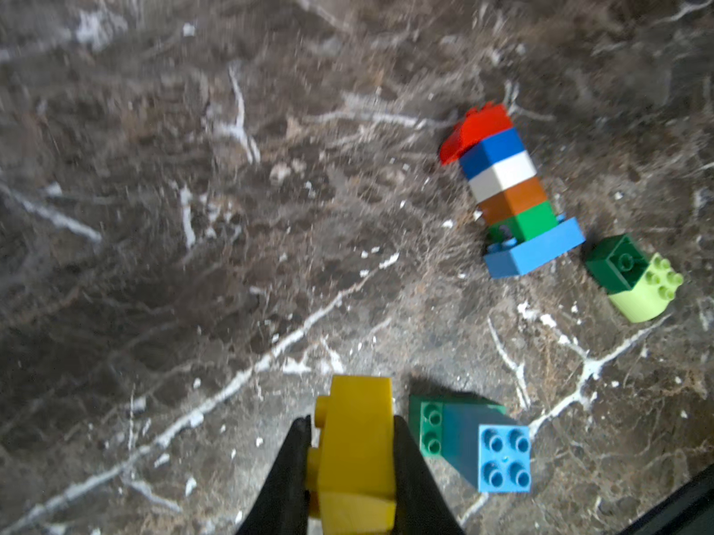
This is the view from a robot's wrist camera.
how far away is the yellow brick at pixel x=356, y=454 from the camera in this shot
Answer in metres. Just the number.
0.076
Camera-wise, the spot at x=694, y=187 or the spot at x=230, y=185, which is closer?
spot at x=230, y=185
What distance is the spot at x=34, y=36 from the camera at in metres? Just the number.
0.190
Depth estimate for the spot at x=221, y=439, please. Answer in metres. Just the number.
0.190
